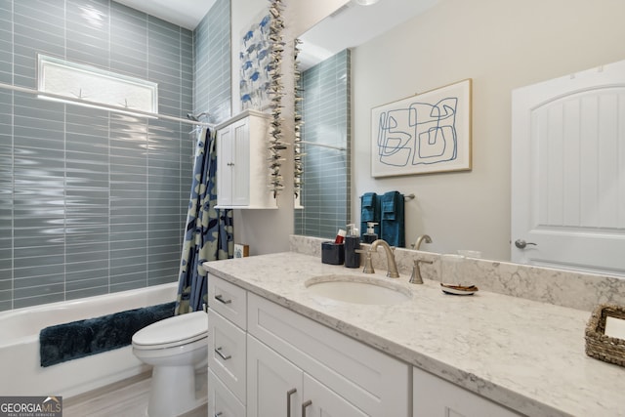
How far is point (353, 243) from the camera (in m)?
1.25
